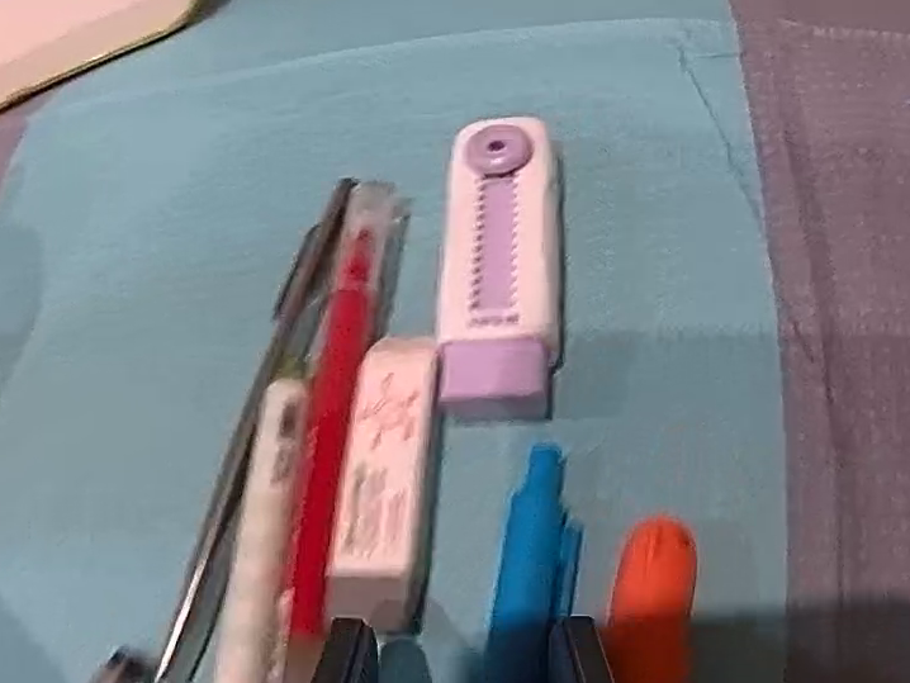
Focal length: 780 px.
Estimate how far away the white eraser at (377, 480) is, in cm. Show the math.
Physical span ≈ 1.7 cm
Opposite edges: (342, 475), (430, 489)
Span in the image = √((430 − 342)² + (489 − 475)²) = 89 px
Depth = focal length × physical span / span in the image = 780 × 1.7 / 89 = 14.9 cm
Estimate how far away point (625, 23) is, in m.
0.205
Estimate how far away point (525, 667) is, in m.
0.127
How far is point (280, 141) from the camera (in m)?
0.210
